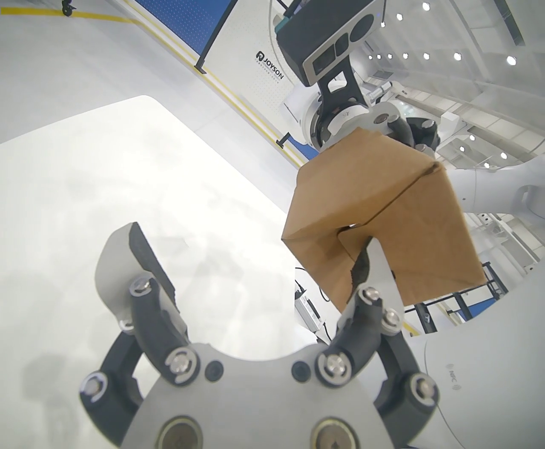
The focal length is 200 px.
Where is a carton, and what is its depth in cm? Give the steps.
Position in the image: (375, 203)
Endpoints: (291, 251), (454, 194)
Size in the image = sqrt((454 - 291)^2 + (251 - 194)^2) = 173 px
Real size ≈ 7.8 cm
Depth = focal length * real size / size in the image = 200 * 7.8 / 173 = 9.0 cm
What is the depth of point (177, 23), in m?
2.255
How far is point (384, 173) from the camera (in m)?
0.096
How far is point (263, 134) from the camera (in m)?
2.811
